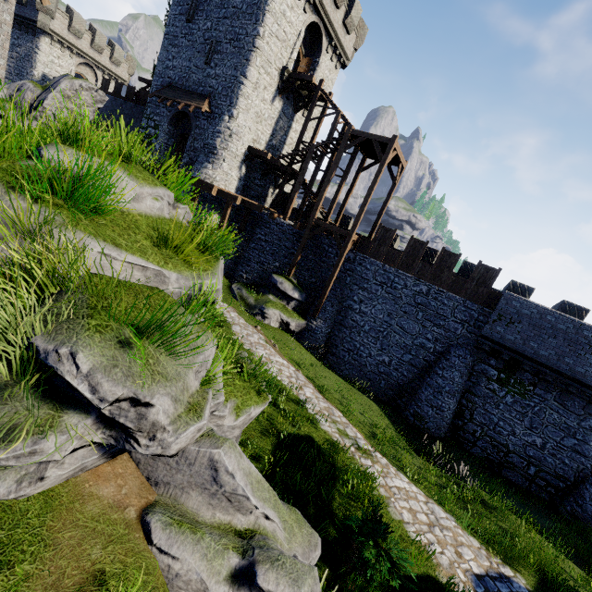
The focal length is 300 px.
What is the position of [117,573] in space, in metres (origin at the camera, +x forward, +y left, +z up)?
(2.47, 1.49, -2.32)

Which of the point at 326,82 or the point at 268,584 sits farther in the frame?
the point at 326,82

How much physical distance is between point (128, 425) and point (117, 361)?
0.58 m

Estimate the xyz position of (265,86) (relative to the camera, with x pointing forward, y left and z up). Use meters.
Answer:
(20.59, 2.09, 14.58)

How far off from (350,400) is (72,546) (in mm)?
14033

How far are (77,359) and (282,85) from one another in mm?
25209

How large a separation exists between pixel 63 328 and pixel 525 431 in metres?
20.4

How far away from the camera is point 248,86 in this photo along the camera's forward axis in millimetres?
19500

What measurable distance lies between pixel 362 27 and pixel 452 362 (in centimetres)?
2798

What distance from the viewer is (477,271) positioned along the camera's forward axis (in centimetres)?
1639

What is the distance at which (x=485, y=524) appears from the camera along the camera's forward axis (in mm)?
8242

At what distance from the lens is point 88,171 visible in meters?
3.89

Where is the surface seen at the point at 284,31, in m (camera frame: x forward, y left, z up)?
(19.80, 0.77, 17.66)

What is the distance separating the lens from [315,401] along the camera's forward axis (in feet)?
35.6

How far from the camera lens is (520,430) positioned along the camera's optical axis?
15703mm

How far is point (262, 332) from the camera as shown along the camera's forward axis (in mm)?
15727

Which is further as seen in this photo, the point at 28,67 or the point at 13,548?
the point at 28,67

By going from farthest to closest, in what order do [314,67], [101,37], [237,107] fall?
1. [101,37]
2. [314,67]
3. [237,107]

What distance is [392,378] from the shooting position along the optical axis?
18781mm

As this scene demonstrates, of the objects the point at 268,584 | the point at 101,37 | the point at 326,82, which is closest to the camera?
the point at 268,584

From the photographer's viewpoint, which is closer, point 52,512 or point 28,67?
point 52,512

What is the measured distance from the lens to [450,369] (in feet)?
54.0

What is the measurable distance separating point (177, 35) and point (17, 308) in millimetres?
28565
